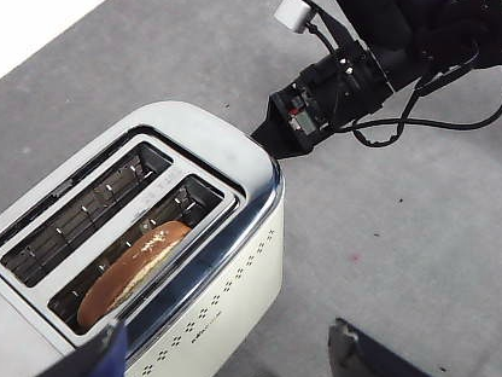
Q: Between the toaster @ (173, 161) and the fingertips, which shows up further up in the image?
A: the toaster @ (173, 161)
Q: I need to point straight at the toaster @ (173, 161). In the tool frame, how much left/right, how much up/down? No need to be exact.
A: left: 4 cm; down: 3 cm
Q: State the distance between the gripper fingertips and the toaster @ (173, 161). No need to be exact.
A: 30 cm
